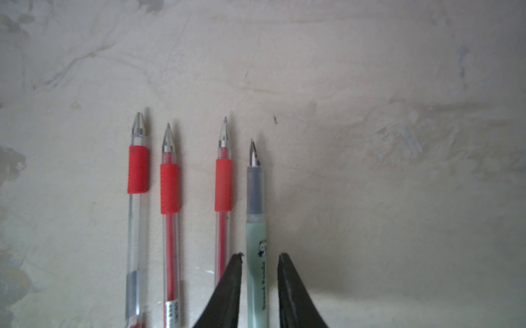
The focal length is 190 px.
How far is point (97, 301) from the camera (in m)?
0.12
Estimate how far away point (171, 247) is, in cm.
11.5
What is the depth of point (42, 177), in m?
0.14
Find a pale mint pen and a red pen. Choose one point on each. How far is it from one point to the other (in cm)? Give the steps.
Pale mint pen: at (256, 223), depth ≈ 10.6 cm
Red pen: at (223, 163), depth ≈ 11.2 cm
Offset across the image ≈ 3.8 cm
Depth offset = 11.2 - 10.6 = 0.6 cm
Straight-line distance = √(offset across the image² + depth offset²) = √(3.8² + 0.6²) = 3.8 cm
